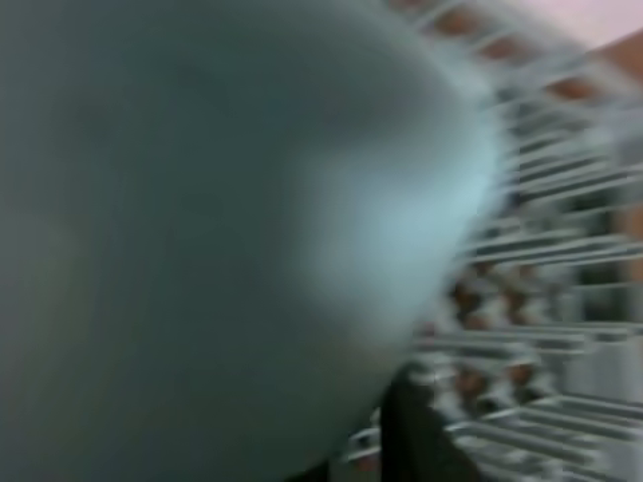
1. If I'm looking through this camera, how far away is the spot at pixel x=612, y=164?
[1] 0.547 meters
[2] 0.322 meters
[2]
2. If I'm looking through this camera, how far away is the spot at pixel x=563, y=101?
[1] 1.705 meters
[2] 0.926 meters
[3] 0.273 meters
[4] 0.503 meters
[3]
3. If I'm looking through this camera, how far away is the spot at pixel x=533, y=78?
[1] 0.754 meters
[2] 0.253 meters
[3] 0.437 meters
[2]
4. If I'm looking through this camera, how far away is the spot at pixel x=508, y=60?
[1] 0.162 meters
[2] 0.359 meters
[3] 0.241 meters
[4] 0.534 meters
[3]
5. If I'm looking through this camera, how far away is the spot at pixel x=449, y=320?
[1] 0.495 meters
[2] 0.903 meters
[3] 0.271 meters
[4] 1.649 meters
[3]
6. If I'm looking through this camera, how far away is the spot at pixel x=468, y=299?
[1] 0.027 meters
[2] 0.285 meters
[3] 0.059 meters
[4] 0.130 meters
[2]
